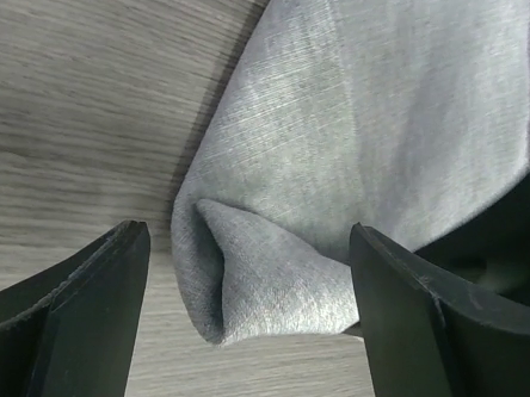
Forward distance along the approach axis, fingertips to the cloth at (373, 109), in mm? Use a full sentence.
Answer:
The fingertips would draw even with the cloth at (373, 109) after a forward move of 86 mm.
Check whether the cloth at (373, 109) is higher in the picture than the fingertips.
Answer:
Yes.
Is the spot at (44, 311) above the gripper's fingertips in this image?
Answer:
No.
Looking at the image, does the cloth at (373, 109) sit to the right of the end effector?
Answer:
yes
